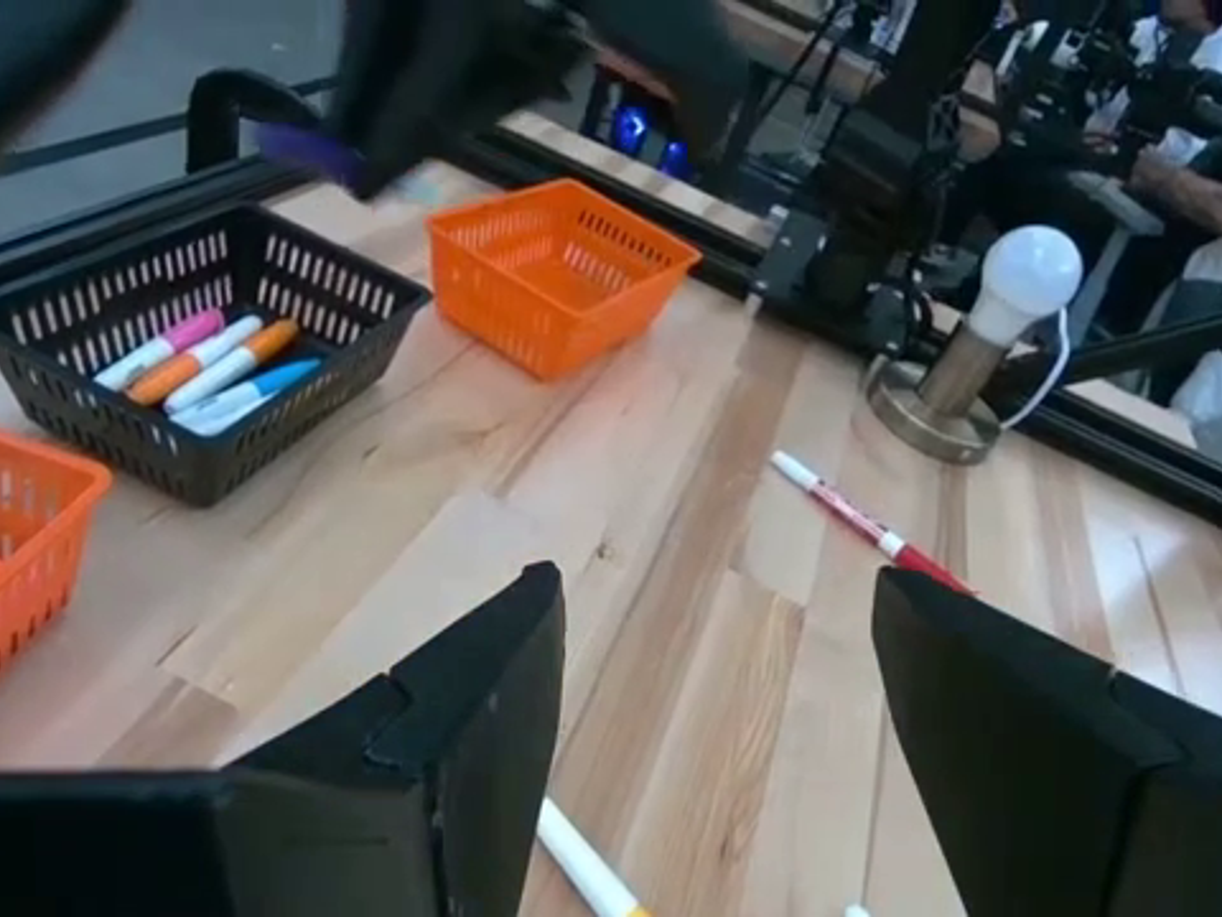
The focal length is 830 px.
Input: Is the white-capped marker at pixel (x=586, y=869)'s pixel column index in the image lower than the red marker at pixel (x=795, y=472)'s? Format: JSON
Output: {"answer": "yes"}
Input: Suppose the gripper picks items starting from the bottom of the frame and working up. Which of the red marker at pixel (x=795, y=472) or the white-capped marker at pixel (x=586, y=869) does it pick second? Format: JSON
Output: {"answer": "the red marker"}
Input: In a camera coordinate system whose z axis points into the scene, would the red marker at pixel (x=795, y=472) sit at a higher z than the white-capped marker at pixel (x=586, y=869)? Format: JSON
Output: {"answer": "yes"}
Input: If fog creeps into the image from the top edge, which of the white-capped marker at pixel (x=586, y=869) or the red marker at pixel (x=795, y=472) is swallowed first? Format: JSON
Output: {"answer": "the red marker"}
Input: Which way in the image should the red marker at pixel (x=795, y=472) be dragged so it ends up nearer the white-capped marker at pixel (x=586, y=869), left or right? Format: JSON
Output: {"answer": "left"}
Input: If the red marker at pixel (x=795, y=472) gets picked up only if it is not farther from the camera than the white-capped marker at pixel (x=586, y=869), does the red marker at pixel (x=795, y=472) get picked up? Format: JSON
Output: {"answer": "no"}
